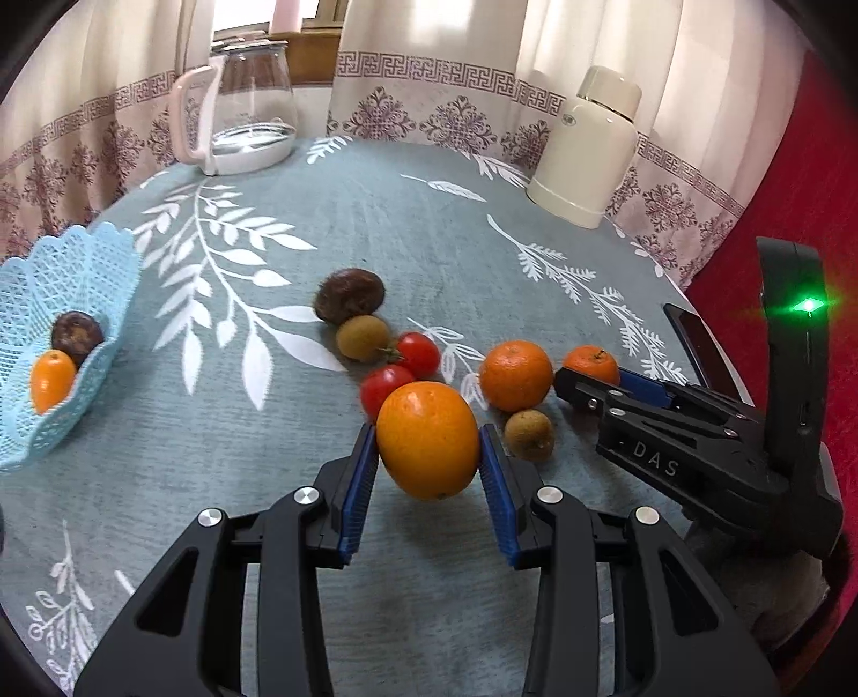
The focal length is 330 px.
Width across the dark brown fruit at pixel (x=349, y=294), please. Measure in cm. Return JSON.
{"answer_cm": 2.7}
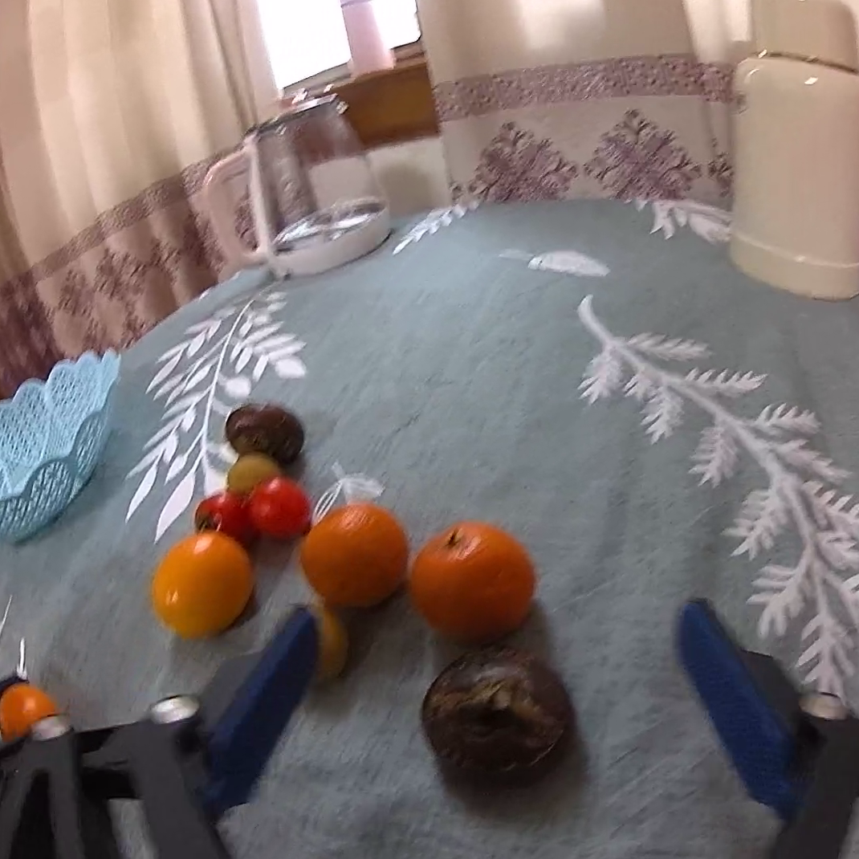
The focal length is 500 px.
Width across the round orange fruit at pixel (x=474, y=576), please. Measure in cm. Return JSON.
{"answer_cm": 3.8}
